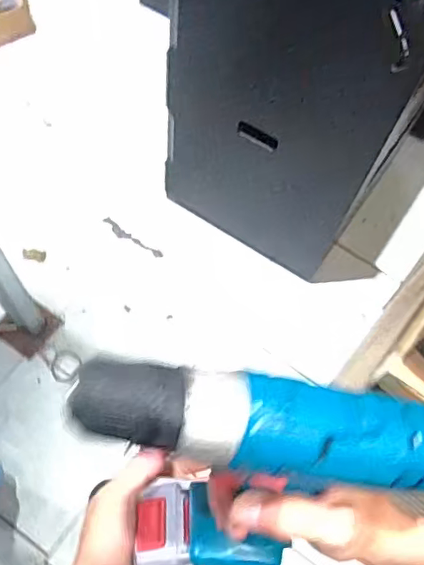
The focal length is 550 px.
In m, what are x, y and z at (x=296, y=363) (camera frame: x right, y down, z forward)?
(0.210, 0.217, 1.411)

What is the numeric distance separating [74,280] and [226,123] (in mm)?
628

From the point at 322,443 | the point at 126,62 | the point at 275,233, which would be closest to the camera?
the point at 322,443

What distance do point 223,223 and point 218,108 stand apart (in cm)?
35.6

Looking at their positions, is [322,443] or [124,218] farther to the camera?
[124,218]

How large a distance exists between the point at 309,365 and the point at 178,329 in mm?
387

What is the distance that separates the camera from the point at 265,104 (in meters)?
1.276

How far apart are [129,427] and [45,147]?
1.753 m

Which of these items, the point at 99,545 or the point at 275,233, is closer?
the point at 99,545

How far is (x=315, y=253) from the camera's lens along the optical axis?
61.31 inches

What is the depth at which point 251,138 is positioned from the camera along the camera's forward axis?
135.4cm

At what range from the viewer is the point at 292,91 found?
1219mm

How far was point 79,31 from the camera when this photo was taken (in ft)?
6.679

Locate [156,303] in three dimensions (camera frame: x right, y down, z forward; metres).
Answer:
(-0.168, 0.073, 1.621)

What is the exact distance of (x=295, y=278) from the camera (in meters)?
1.676

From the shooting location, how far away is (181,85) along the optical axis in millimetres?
1337

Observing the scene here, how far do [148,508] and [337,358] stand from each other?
1.264m

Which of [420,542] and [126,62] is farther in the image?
[126,62]

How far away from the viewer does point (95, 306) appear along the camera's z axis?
1.613 metres

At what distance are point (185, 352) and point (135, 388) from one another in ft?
4.153

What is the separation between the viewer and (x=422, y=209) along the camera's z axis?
1821mm

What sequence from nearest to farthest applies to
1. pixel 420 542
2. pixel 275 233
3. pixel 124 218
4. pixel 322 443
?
pixel 322 443, pixel 420 542, pixel 275 233, pixel 124 218

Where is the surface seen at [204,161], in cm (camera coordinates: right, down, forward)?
(-2.8, -29.3, 147.2)
